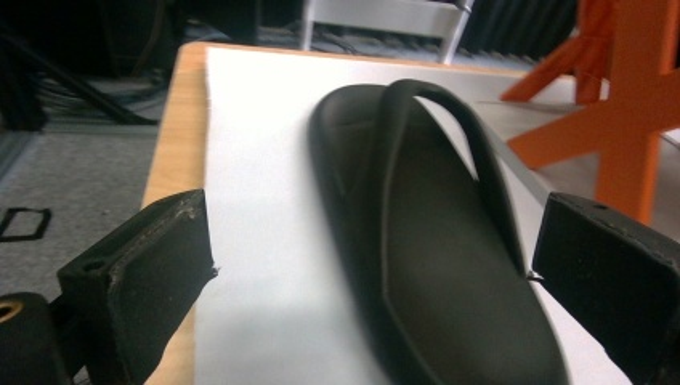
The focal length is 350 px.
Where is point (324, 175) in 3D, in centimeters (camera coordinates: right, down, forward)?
(-1.0, -1.2, 23.5)

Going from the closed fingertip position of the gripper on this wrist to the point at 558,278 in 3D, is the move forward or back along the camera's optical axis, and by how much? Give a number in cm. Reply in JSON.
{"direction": "back", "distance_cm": 2.7}

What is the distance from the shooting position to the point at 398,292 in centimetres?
16.6

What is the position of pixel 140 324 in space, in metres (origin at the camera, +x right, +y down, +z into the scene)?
(-0.037, 0.025, 0.064)

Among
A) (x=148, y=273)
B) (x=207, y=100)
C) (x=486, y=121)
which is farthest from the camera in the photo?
(x=486, y=121)

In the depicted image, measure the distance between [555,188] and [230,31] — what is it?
67.01 inches

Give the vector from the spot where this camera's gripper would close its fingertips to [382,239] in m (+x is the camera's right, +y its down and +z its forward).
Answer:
(0.011, 0.015, 0.054)

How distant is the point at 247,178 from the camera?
0.787ft

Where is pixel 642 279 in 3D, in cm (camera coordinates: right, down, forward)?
(5.7, 1.7, 6.5)

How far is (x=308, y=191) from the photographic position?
0.789 ft

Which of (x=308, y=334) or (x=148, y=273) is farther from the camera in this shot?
(x=308, y=334)

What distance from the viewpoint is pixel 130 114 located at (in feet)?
4.124

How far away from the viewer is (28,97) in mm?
1155

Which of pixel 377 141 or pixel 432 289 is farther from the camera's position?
pixel 377 141

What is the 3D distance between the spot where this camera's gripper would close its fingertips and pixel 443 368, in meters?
0.079

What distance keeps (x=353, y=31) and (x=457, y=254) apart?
6.422 ft

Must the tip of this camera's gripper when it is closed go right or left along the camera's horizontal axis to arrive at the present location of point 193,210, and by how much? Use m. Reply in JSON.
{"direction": "left", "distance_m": 0.045}

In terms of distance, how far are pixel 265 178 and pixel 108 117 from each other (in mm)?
1357

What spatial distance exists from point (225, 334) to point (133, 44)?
1560 mm

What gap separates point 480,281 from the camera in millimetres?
180

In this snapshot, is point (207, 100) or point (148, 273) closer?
point (148, 273)

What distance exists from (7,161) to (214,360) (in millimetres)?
1349

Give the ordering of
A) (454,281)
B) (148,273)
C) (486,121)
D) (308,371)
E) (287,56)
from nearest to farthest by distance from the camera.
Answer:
1. (148,273)
2. (308,371)
3. (454,281)
4. (486,121)
5. (287,56)

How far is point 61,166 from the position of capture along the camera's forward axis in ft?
3.585

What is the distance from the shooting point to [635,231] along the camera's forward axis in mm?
71

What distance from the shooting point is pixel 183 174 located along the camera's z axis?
10.17 inches

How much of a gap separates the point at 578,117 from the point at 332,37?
72.37 inches
